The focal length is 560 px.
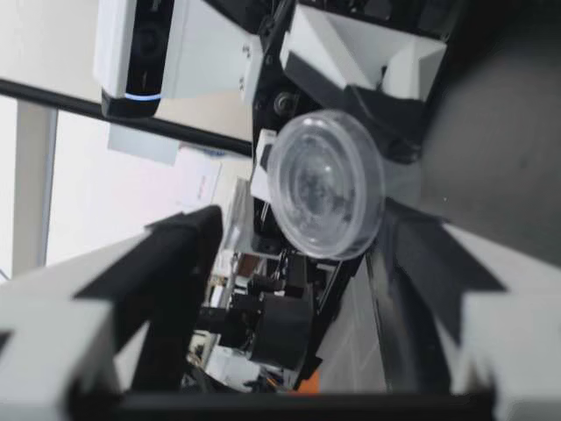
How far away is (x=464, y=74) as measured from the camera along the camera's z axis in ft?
1.671

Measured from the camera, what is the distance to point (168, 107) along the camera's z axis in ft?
2.788

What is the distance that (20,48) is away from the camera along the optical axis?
89.5cm

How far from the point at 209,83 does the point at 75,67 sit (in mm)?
716

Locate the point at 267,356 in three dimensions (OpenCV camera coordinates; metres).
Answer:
(-0.014, 0.196, 0.793)

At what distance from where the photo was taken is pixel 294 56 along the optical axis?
222 mm

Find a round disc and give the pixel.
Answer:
(325, 183)

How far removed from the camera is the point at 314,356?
2.678 ft

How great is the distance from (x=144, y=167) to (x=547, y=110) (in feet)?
13.378

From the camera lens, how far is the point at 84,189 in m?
4.251

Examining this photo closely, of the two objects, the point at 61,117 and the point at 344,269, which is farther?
the point at 61,117

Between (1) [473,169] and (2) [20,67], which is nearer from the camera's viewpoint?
(1) [473,169]

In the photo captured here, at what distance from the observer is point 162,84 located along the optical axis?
279 millimetres

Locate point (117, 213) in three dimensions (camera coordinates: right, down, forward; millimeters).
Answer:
(-1261, -40, 4386)

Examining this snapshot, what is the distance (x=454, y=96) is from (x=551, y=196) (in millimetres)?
215

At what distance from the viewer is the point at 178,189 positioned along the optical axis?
4369mm

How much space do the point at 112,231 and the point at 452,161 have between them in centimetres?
422.0

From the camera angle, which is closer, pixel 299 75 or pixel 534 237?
pixel 299 75
